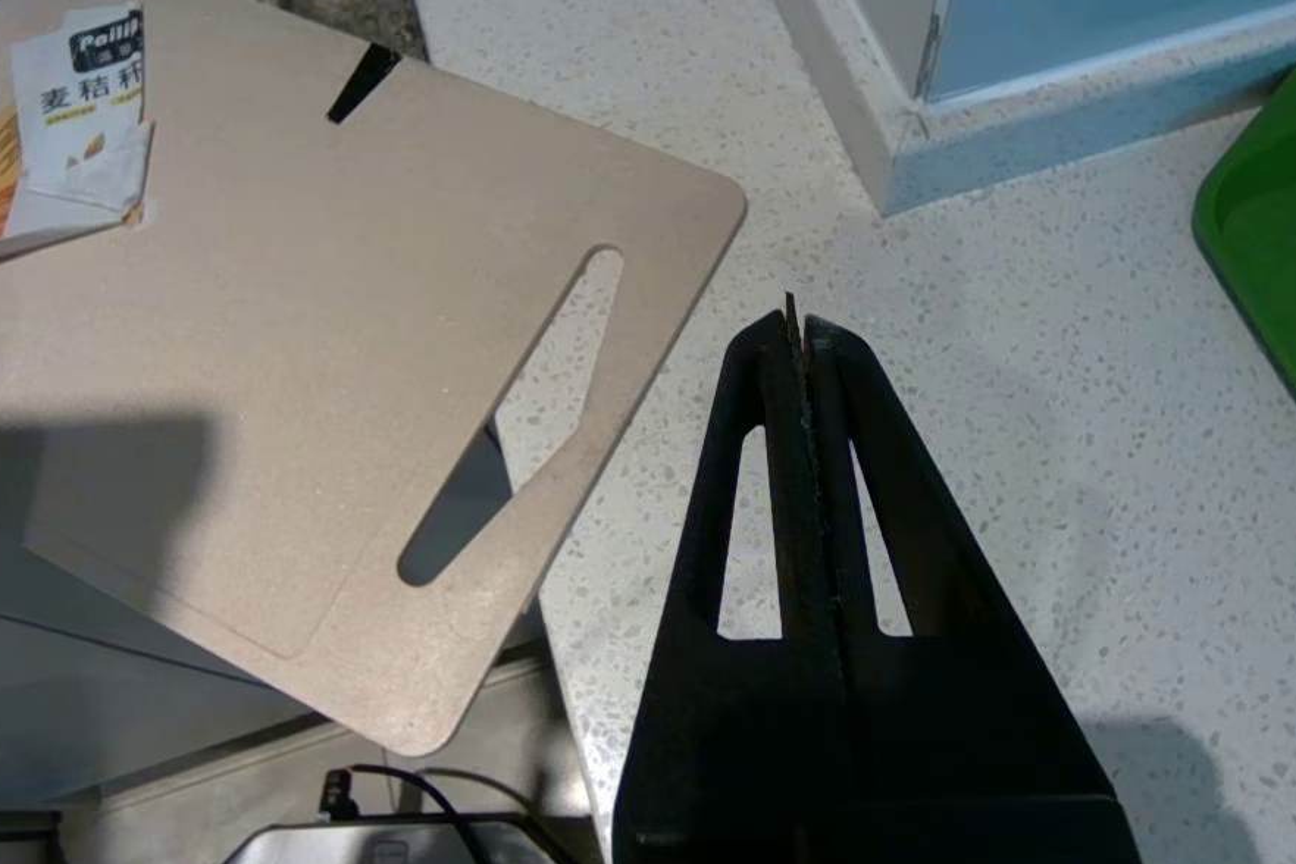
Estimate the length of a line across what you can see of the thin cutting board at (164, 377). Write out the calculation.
Physical size ~ 24.9 cm
Edge pixels: (60, 564), (355, 39)
Apparent size = sqrt((355 - 60)**2 + (564 - 39)**2) = 602 px
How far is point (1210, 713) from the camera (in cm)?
29.2
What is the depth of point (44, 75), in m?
0.42
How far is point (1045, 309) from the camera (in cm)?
35.8
